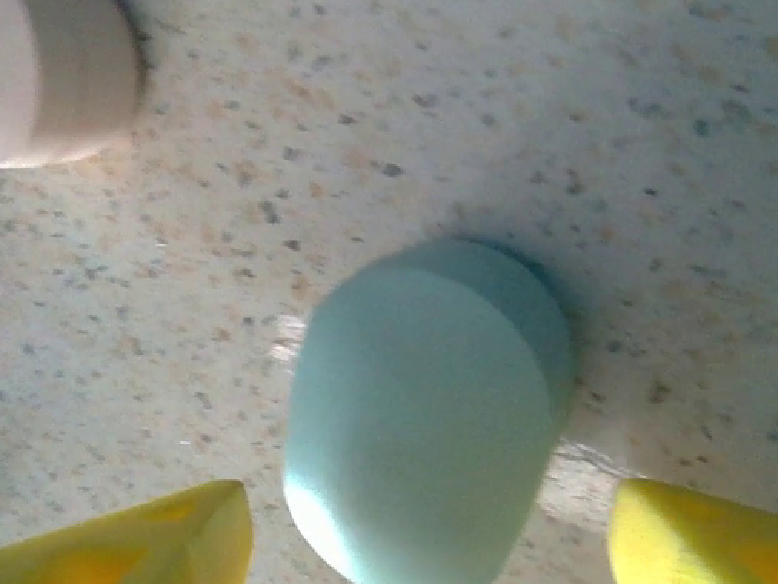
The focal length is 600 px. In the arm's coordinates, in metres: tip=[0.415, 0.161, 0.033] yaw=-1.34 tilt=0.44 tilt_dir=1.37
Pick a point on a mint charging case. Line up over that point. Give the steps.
Mint charging case: pixel (426, 443)
Where the gripper would land: (429, 510)
Gap right in the image ≈ 0.003 m
Gap up in the image ≈ 0.017 m
Image right, in the arm's axes = (cos(yaw), sin(yaw)) = (cos(-1.34), sin(-1.34)) = (0.229, -0.973)
Image up, in the arm's axes = (-sin(yaw), cos(yaw)) = (0.973, 0.229)
Move = gap right × image right + gap up × image up = 0.003 × (0.229, -0.973) + 0.017 × (0.973, 0.229) = (0.017, 0.001) m
Goal = tip + move = (0.415, 0.161) + (0.017, 0.001) = (0.432, 0.162) m
Distance to move = √(0.017² + 0.001²) = 0.017 m
Lined up before moving (within 0.02 m)? 0.017 < 0.02, so yes
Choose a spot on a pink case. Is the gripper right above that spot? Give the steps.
Pink case: pixel (19, 43)
Where the gripper would land: (429, 510)
Gap right in the image ≈ -0.070 m
Gap up in the image ≈ 0.071 m
Image right, in the arm's axes = (cos(yaw), sin(yaw)) = (cos(-1.34), sin(-1.34)) = (0.229, -0.973)
Image up, in the arm's axes = (-sin(yaw), cos(yaw)) = (0.973, 0.229)
Move = gap right × image right + gap up × image up = -0.070 × (0.229, -0.973) + 0.071 × (0.973, 0.229) = (0.053, 0.084) m
Goal = tip + move = (0.415, 0.161) + (0.053, 0.084) = (0.468, 0.245) m
Distance to move = √(0.053² + 0.084²) = 0.099 m
Lined up (within 0.02 m)? 0.099 ≥ 0.02, so no
